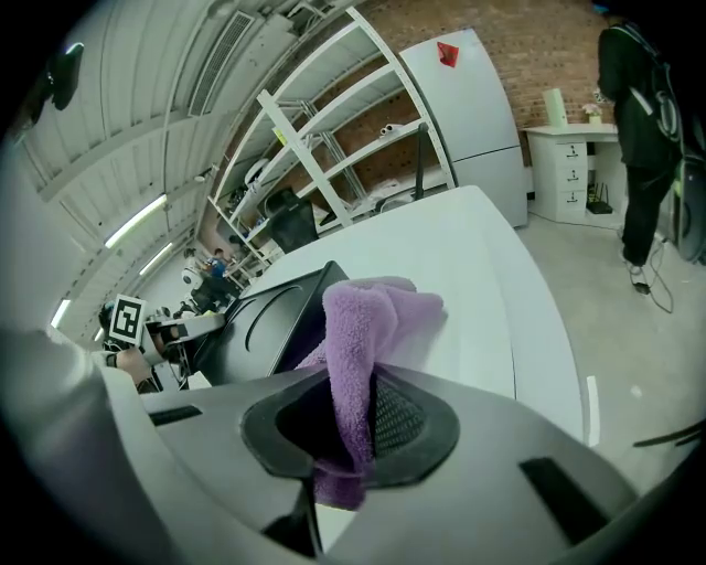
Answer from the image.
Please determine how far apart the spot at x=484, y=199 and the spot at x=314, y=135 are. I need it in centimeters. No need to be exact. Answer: 193
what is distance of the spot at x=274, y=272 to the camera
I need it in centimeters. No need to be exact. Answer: 60
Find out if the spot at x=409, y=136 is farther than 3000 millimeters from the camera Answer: No.
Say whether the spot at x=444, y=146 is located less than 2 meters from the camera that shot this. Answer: Yes.
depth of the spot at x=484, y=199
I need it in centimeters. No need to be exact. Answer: 24
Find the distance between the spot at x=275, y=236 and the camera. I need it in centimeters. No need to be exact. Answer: 117
